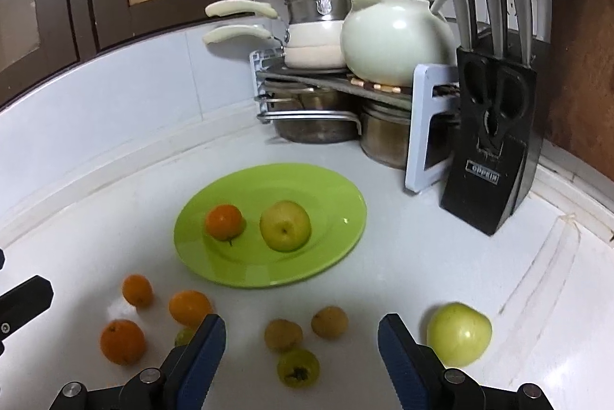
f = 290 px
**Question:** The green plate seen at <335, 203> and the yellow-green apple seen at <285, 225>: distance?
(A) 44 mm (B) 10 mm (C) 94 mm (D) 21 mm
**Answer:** C

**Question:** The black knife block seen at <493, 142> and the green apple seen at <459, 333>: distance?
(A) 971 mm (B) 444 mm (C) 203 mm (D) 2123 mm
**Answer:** C

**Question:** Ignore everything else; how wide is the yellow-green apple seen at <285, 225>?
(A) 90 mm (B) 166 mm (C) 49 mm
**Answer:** C

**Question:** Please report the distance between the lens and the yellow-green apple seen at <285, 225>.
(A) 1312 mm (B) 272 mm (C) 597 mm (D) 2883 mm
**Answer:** B

